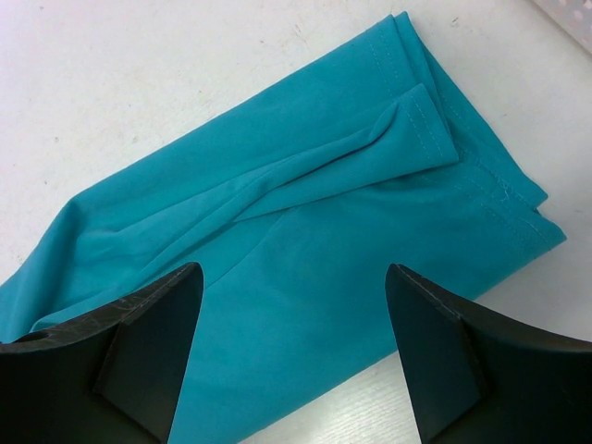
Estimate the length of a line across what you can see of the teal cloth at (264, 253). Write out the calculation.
Physical size ≈ 20.2 cm
Endpoints: (194, 131), (339, 382)
Apparent size = √((339 - 194)² + (382 - 131)²) = 290 px
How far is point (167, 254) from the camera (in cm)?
26.3
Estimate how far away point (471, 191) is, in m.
0.207
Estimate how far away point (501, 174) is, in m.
0.204
